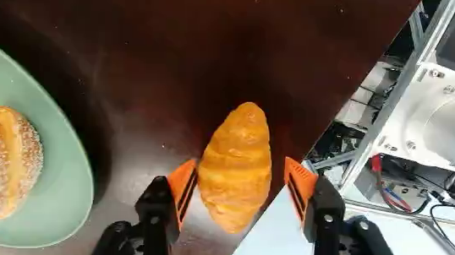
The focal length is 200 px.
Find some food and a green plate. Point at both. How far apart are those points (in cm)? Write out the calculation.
Food: pixel (234, 171), depth ~ 16.2 cm
Green plate: pixel (56, 209), depth ~ 21.8 cm
Difference in the image plane ~ 20.6 cm
Depth difference = 21.8 - 16.2 = 5.6 cm
Distance = sqrt(difference in the image plane**2 + depth difference**2) = sqrt(20.6**2 + 5.6**2) = 21.3 cm
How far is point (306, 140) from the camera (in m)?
0.20
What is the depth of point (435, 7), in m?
0.38
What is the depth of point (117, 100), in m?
0.18
